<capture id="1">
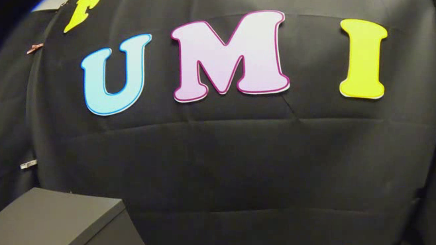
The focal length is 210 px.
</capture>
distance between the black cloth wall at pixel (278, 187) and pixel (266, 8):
0.673 metres.
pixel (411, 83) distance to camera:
0.477 metres.
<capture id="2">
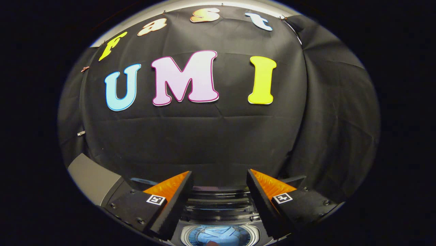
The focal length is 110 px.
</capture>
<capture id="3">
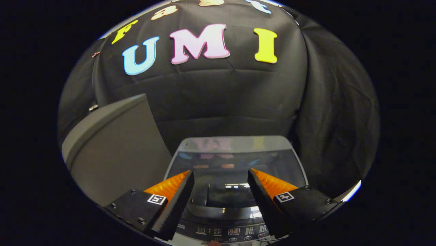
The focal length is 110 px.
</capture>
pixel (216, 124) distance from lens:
0.778 metres.
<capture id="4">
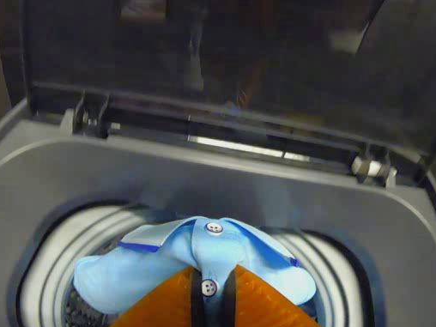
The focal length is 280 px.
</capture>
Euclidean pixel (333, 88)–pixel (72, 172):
0.248 metres.
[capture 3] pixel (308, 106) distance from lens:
0.595 metres.
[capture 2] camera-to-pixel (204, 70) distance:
0.472 metres.
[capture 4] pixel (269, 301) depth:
0.099 metres.
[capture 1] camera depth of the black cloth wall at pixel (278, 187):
0.637 metres.
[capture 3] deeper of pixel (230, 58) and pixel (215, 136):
Pixel (215, 136).
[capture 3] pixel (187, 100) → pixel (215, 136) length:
0.369 metres.
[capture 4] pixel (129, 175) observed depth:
0.225 metres.
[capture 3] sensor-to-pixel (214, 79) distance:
0.609 metres.
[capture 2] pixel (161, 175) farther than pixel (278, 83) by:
0.127 metres.
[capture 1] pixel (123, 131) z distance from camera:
0.747 metres.
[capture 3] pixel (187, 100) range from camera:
0.675 metres.
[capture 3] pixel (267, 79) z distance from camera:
0.599 metres.
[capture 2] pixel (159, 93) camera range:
0.489 metres.
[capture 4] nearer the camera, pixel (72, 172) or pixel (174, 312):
Pixel (174, 312).
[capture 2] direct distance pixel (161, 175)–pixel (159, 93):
0.656 metres.
